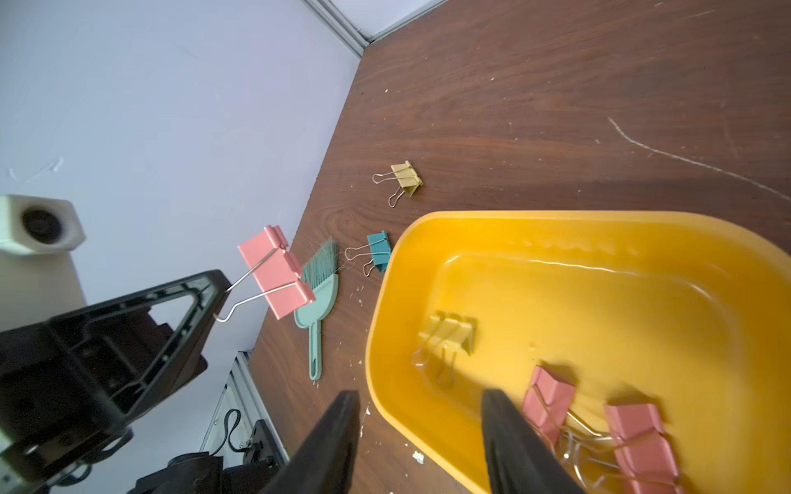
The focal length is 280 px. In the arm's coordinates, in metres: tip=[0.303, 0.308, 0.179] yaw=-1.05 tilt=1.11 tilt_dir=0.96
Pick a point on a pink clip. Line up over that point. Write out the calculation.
Pink clip: at (550, 390)
Going straight down, the gripper lands at: (543, 406)
Offset right in the image ≈ 0.006 m
Offset up in the image ≈ 0.009 m
Image right, in the arm's axes = (cos(yaw), sin(yaw)) = (cos(-1.05), sin(-1.05)) = (0.498, -0.867)
Image up, in the arm's axes = (-sin(yaw), cos(yaw)) = (0.867, 0.498)
Move = offset right * image right + offset up * image up = 0.006 * (0.498, -0.867) + 0.009 * (0.867, 0.498) = (0.011, -0.001) m
New position = tip + move = (0.303, 0.308) + (0.011, -0.001) = (0.314, 0.307) m
Distance to move = sqrt(0.011^2 + (-0.001)^2) = 0.011 m
Lined up before moving (within 0.02 m)? 0.011 < 0.02, so yes
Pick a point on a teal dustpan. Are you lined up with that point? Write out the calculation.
Teal dustpan: at (309, 316)
Going straight down, the gripper lands at: (543, 406)
Offset right in the image ≈ -0.351 m
Offset up in the image ≈ 0.118 m
Image right, in the arm's axes = (cos(yaw), sin(yaw)) = (cos(-1.05), sin(-1.05)) = (0.498, -0.867)
Image up, in the arm's axes = (-sin(yaw), cos(yaw)) = (0.867, 0.498)
Move = offset right * image right + offset up * image up = -0.351 * (0.498, -0.867) + 0.118 * (0.867, 0.498) = (-0.072, 0.363) m
New position = tip + move = (0.303, 0.308) + (-0.072, 0.363) = (0.231, 0.671) m
Distance to move = sqrt((-0.072)^2 + 0.363^2) = 0.370 m
Lined up (within 0.02 m)? 0.370 >= 0.02, so no
